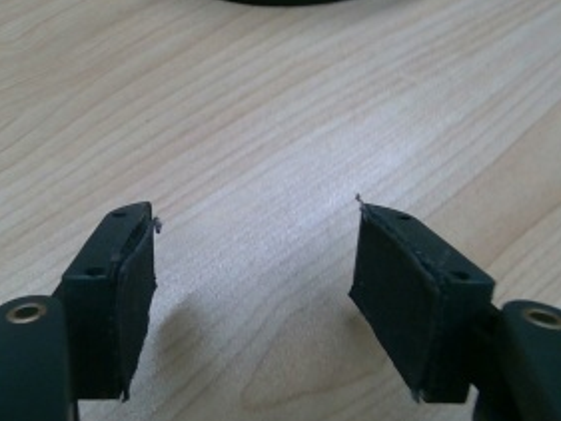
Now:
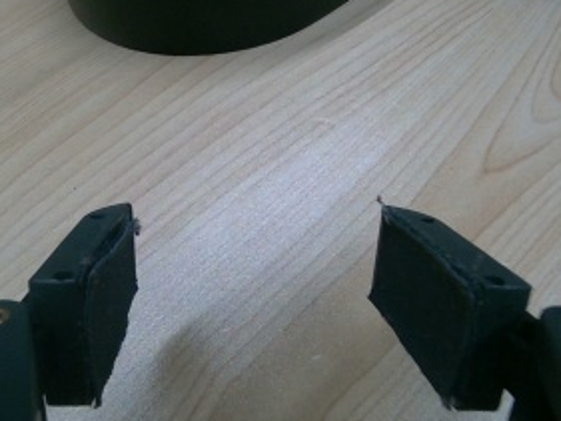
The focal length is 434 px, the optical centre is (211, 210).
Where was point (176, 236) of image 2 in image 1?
[246, 173]
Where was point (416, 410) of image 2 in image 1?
hidden
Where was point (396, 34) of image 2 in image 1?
out of view
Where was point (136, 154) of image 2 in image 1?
[210, 94]
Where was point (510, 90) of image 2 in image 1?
out of view
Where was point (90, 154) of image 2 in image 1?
[165, 91]
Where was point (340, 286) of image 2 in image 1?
hidden
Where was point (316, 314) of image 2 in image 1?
hidden
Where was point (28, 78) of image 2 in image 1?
[108, 17]
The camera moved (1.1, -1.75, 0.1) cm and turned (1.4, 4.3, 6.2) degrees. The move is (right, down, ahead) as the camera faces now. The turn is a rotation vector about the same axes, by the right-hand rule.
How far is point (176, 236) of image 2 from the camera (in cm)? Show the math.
In image 1: (246, 173)
Lens distortion: small
With the camera's turn undone = (246, 173) rotated by (-1.4, -4.3, -6.2) degrees = (210, 182)
Parallax in y = 182 - 236 = -54 px
Pixels from centre = 182 - 210 = -28 px
Depth = (focal length * move down - pixels from centre * move ahead) / parallax = (434 * (-1.75) - (-28) * 0.1) / (-54) = (-759.5 - (-2.8)) / (-54) = -756.7 / (-54) = 14.0 cm
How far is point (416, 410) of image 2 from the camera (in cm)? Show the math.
In image 1: hidden, so can't triangulate
Depth by eye ~ 10.6 cm
